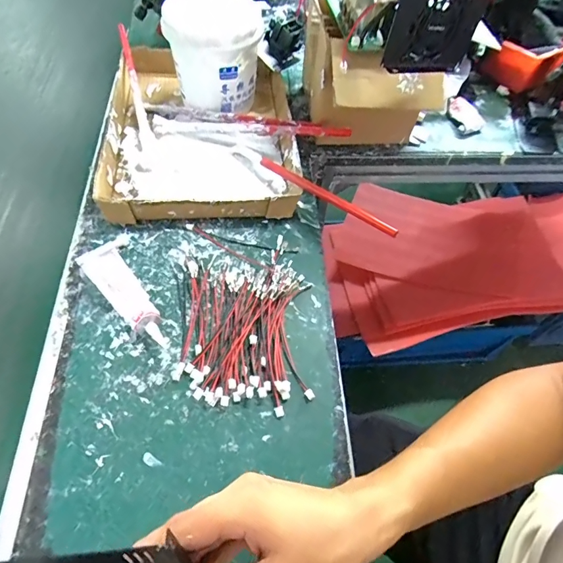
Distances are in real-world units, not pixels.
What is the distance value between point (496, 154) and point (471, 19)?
0.594 ft

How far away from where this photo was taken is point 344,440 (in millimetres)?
349

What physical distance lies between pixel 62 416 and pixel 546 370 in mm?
433

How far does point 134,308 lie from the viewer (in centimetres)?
40.2

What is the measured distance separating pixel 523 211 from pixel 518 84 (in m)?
0.508

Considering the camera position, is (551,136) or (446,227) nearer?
(551,136)

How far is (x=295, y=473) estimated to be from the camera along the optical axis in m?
0.331

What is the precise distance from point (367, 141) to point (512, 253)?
28.48 inches

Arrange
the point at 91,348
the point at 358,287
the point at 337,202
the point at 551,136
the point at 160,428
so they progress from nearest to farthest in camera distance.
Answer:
the point at 160,428, the point at 91,348, the point at 337,202, the point at 551,136, the point at 358,287

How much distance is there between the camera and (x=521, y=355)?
1.157m

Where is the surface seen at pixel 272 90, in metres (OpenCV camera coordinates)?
(-0.014, -0.311, 0.641)

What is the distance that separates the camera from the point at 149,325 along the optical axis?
0.379 m

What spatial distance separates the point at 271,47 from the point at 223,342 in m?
0.485

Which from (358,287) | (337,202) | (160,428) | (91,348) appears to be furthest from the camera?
(358,287)

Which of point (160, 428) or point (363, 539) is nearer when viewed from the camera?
point (363, 539)

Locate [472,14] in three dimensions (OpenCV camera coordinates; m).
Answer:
(0.228, -0.318, 0.465)

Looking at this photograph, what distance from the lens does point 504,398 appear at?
31.6 centimetres

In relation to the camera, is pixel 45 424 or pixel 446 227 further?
pixel 446 227

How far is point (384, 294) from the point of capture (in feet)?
3.062

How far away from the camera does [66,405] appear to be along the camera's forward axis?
1.161 ft

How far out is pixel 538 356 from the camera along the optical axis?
115.9cm

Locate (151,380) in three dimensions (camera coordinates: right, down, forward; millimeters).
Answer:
(-123, 94, 368)

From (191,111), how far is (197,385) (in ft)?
1.281
